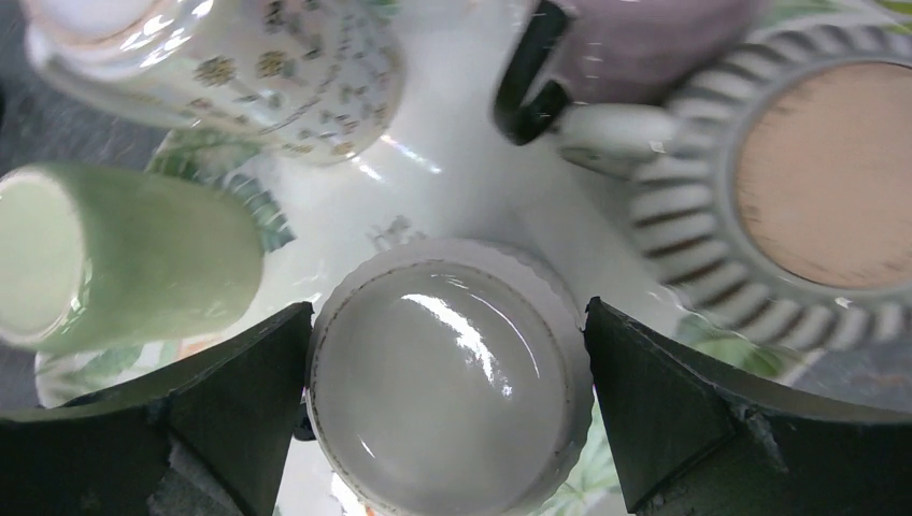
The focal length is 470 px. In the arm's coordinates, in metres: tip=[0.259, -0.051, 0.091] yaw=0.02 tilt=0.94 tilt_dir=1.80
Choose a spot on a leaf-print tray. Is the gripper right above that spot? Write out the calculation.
Leaf-print tray: at (333, 214)
Going straight down, the gripper lands at: (448, 311)
Gap right in the picture ≈ -0.087 m
Gap up in the picture ≈ 0.043 m
Picture right, in the arm's axes = (cos(yaw), sin(yaw)) = (cos(0.02), sin(0.02)) = (1.000, 0.020)
Picture up, in the arm's axes = (-sin(yaw), cos(yaw)) = (-0.020, 1.000)
Move = gap right × picture right + gap up × picture up = -0.087 × (1.000, 0.020) + 0.043 × (-0.020, 1.000) = (-0.088, 0.041) m
Goal = tip + move = (0.259, -0.051) + (-0.088, 0.041) = (0.171, -0.010) m
Length of the move = √((-0.088)² + 0.041²) = 0.097 m
Lined up (within 0.02 m)? 0.097 ≥ 0.02, so no
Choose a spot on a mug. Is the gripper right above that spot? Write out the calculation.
Mug: at (276, 72)
Going straight down, the gripper lands at: (448, 311)
Gap right in the picture ≈ -0.061 m
Gap up in the picture ≈ 0.083 m
Picture right, in the arm's axes = (cos(yaw), sin(yaw)) = (cos(0.02), sin(0.02)) = (1.000, 0.020)
Picture up, in the arm's axes = (-sin(yaw), cos(yaw)) = (-0.020, 1.000)
Move = gap right × picture right + gap up × picture up = -0.061 × (1.000, 0.020) + 0.083 × (-0.020, 1.000) = (-0.063, 0.082) m
Goal = tip + move = (0.259, -0.051) + (-0.063, 0.082) = (0.196, 0.031) m
Length of the move = √((-0.063)² + 0.082²) = 0.103 m
Lined up (within 0.02 m)? 0.103 ≥ 0.02, so no
